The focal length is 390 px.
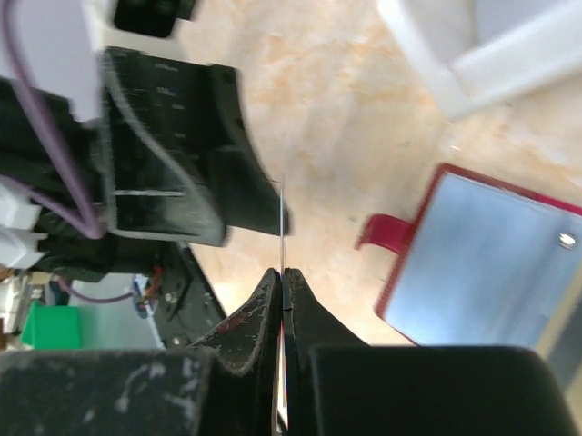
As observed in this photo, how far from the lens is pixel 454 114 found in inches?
7.77

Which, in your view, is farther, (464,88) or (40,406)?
(464,88)

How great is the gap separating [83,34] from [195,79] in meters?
0.484

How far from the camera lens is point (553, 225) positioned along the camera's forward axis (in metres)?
0.179

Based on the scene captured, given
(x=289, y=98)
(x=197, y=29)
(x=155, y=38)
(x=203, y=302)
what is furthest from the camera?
(x=197, y=29)

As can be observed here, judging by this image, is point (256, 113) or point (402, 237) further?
point (256, 113)

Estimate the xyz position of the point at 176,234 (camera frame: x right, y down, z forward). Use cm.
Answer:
(-5.8, 0.9, 20.0)

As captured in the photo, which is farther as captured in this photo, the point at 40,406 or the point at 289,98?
the point at 289,98

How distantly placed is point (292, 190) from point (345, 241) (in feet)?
0.251

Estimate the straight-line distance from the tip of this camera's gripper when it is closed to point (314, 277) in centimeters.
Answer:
16.1

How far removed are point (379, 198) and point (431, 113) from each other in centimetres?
6.3

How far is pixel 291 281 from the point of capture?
0.414 feet

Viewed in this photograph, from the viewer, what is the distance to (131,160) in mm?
215

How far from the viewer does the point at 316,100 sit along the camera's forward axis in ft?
1.072

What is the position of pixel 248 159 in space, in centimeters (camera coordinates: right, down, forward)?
(-2.3, -3.3, 21.9)

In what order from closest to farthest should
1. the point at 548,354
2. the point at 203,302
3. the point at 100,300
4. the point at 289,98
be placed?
the point at 548,354, the point at 289,98, the point at 203,302, the point at 100,300

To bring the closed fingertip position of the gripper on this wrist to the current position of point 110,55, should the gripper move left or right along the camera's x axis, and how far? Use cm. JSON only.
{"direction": "left", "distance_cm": 9.0}

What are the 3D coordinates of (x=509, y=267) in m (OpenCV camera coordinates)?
(0.108, 0.024, 0.191)

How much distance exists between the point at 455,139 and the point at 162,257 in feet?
1.270

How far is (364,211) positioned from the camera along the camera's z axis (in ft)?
0.908

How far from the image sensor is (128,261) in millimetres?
478

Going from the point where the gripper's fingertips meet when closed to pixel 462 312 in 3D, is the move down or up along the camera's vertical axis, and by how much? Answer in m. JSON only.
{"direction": "down", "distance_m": 0.029}

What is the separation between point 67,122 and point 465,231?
25.9 centimetres

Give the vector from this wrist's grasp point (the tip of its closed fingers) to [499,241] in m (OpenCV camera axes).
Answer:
(0.107, -0.010, 0.046)

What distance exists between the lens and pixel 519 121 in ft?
0.666

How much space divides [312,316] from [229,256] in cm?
31.6

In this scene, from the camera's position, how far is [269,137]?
0.372m
